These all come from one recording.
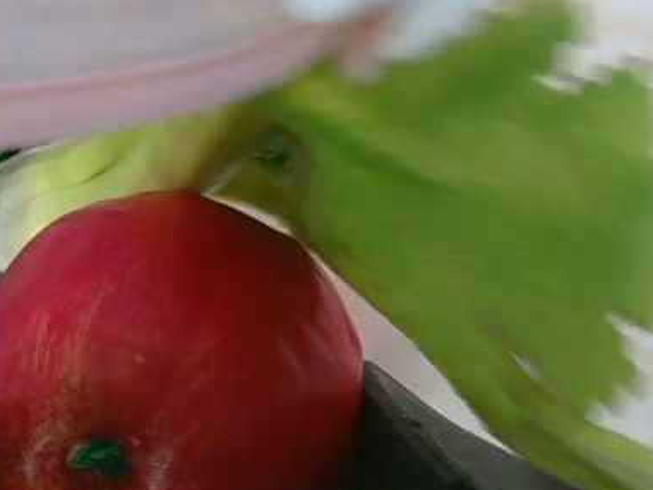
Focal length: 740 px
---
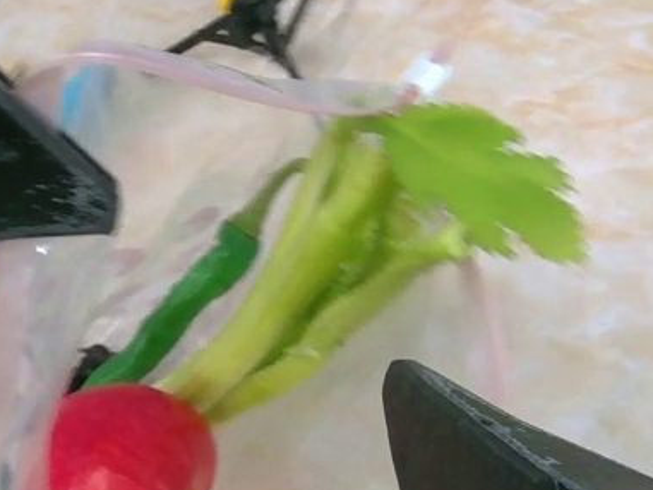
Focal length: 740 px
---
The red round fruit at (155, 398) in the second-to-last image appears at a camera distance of 10.2 cm.
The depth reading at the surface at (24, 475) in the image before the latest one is 10.0 cm.
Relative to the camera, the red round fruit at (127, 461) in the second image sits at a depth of 27.4 cm.
